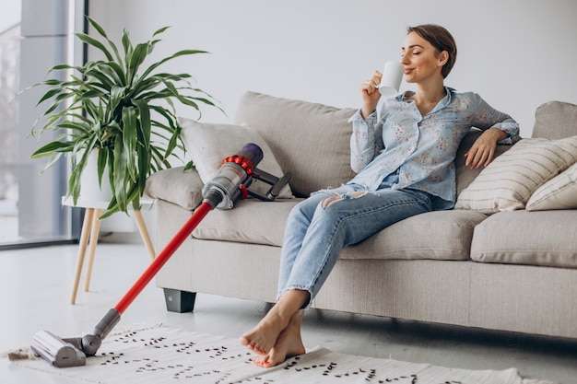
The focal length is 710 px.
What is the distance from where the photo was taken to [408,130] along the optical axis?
102 inches

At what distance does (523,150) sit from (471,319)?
68 centimetres

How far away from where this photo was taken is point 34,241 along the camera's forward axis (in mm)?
4832

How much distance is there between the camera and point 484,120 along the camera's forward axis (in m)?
2.69

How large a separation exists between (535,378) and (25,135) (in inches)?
154

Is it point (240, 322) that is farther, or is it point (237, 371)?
point (240, 322)

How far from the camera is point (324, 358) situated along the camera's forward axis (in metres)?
2.03

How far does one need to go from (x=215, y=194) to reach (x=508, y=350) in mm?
1062

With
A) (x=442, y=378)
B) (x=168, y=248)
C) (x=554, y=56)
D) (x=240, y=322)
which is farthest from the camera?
(x=554, y=56)

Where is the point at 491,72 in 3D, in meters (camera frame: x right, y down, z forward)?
(1.23, -0.73, 4.34)

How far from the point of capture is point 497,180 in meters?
2.44

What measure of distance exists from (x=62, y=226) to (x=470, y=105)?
341 cm

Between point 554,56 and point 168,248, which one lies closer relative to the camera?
point 168,248

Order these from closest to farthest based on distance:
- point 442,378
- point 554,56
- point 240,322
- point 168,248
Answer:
point 442,378 → point 168,248 → point 240,322 → point 554,56

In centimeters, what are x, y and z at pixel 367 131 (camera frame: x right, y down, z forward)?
(29, -22, 260)

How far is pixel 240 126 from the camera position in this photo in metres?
2.96

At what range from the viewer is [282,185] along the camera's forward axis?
267 cm

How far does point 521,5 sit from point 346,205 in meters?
2.64

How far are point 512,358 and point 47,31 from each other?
403cm

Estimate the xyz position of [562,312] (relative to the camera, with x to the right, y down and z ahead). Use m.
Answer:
(0.77, 0.34, 2.01)

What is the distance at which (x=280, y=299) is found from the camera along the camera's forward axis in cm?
203

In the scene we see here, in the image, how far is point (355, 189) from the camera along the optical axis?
2561 millimetres
